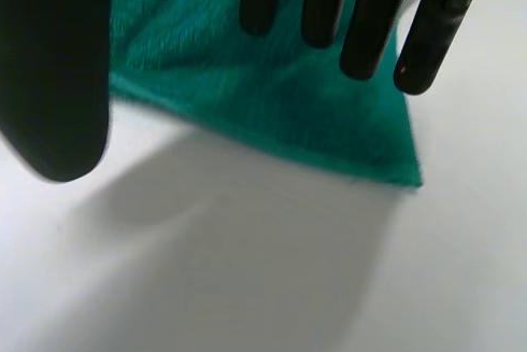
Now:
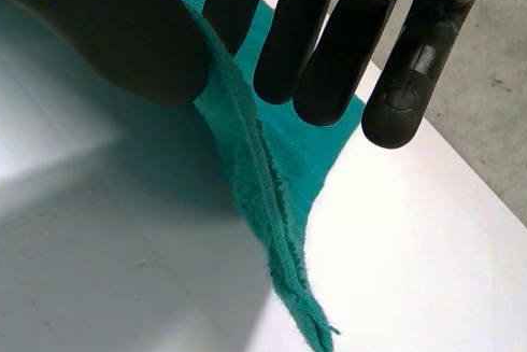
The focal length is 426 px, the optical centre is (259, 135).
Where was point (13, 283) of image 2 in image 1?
[242, 217]
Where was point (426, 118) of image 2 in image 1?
out of view
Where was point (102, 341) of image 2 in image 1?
[338, 259]
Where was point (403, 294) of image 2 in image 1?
out of view
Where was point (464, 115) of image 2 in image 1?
out of view
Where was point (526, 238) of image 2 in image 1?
out of view
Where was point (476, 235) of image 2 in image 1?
out of view
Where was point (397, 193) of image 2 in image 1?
out of view
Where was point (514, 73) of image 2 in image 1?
out of view
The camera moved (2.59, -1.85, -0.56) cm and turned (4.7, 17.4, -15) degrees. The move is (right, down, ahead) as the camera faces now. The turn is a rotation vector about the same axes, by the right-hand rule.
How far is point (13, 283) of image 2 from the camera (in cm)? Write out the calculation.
Match in image 1: (242, 217)
Lens distortion: small
With the camera's turn undone = (242, 217) rotated by (-4.7, -17.4, 15) degrees = (78, 235)
Parallax in x = 78 - 13 = 65 px
Pixels from centre = 78 - 259 = -181 px
Depth = (focal length * move right - pixels from centre * move ahead) / parallax = (426 * 2.59 - (-181) * (-0.56)) / 65 = (1103.34 - 101.36) / 65 = 1001.98 / 65 = 15.4 cm
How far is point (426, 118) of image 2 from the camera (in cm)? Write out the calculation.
Match in image 1: out of view, so can't triangulate
Depth by eye ≈ 65.0 cm
